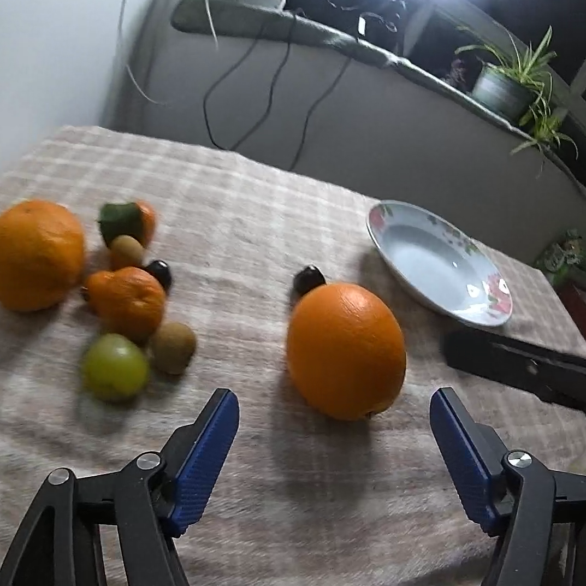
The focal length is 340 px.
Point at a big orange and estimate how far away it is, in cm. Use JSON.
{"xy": [347, 350], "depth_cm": 15.5}
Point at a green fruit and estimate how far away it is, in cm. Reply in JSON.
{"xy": [113, 365], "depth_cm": 13.0}
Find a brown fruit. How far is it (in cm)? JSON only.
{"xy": [173, 342], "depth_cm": 15.8}
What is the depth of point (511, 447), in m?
0.224
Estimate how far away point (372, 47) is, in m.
0.491
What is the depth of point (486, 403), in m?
0.248
